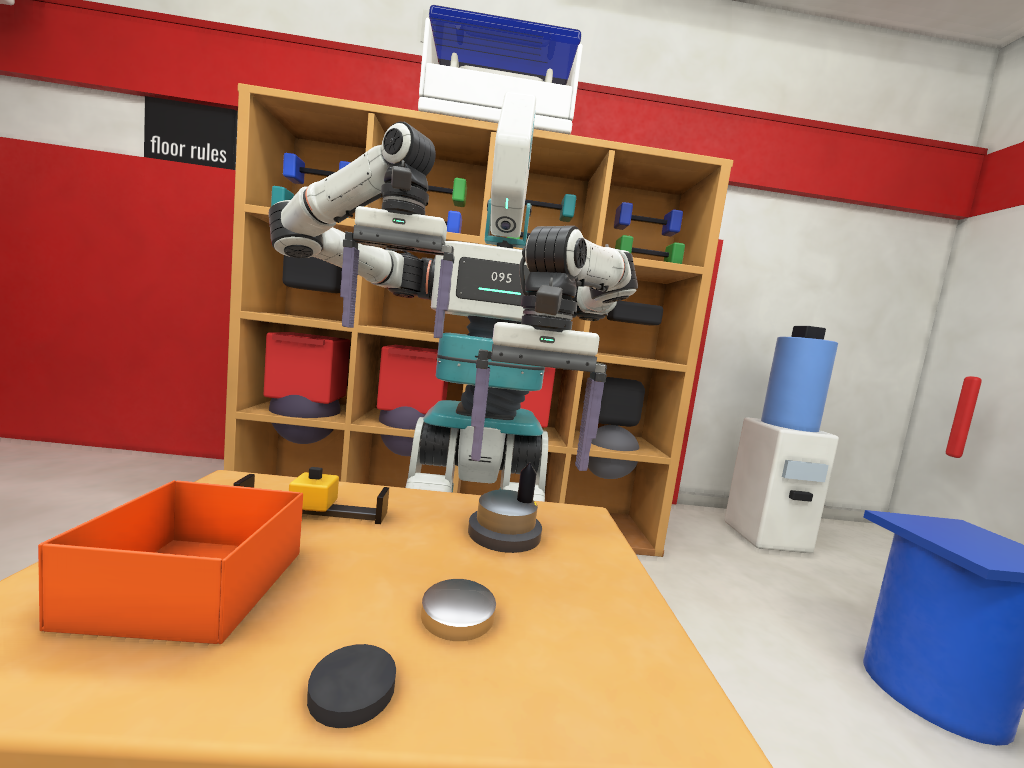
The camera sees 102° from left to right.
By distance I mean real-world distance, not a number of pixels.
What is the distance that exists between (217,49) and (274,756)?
3529mm

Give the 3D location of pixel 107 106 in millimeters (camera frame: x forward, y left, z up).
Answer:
(2556, 2474, 1698)

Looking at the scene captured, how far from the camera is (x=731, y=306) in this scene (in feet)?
9.524

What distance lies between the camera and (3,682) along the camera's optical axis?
278 millimetres

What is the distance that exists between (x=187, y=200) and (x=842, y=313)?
14.431ft

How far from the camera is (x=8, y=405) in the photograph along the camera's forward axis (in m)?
2.683

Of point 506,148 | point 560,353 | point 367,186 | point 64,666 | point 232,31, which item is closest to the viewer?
point 64,666

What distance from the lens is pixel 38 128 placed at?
255.3 centimetres

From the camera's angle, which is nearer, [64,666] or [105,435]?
[64,666]

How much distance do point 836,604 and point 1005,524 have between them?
4.859 feet

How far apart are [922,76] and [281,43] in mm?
4107

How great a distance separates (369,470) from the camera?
2.497 m

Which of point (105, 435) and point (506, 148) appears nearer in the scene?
point (506, 148)

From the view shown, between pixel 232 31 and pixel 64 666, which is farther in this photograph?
pixel 232 31

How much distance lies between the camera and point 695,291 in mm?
2078

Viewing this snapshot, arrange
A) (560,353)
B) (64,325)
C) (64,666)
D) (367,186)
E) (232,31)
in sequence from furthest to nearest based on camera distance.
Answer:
(64,325)
(232,31)
(367,186)
(560,353)
(64,666)

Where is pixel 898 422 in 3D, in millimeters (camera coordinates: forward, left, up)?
(3074, -2844, -283)

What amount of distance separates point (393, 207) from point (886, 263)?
3670 millimetres

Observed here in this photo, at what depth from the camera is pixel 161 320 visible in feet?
8.738

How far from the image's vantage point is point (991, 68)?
9.136 ft

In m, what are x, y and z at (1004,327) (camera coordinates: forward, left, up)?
(2.572, -3.032, 0.348)

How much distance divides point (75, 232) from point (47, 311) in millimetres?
532

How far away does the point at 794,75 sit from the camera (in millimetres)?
2729
